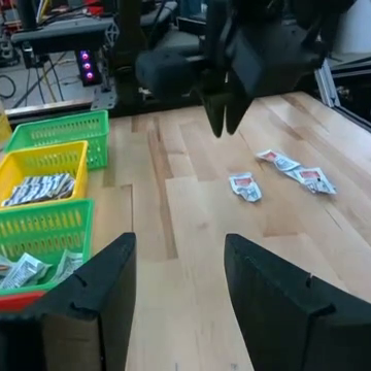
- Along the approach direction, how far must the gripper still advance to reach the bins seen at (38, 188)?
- 30.2 cm
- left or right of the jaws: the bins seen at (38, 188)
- left
